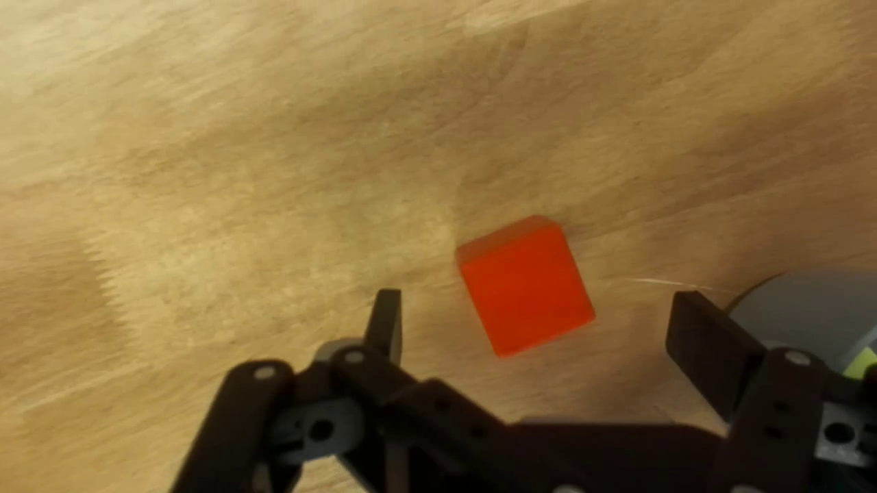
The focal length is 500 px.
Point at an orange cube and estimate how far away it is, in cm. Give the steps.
Location: (528, 294)
Opposite edges: (474, 305), (575, 263)
Apparent span = √((575 - 474)² + (305 - 263)²) = 109 px
Actual span ≈ 3.2 cm
Depth = focal length × actual span / apparent span = 500 × 3.2 / 109 = 14.7 cm
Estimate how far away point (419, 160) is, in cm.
17.1
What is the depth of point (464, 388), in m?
0.18
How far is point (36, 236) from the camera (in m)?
0.17
